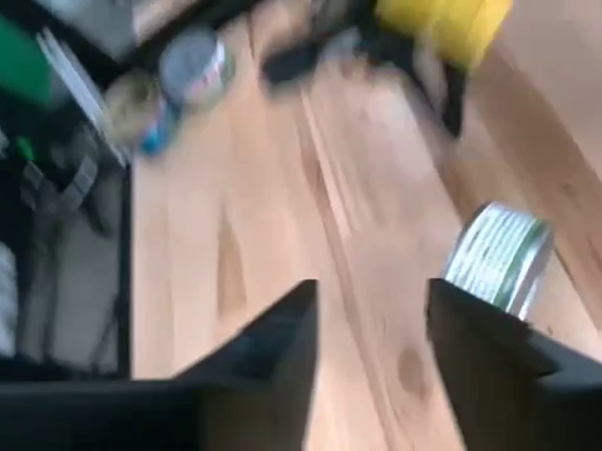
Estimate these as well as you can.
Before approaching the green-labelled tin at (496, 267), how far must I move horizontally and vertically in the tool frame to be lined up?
59 mm right; 25 mm down

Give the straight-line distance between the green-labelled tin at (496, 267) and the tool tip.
roughly 93 mm

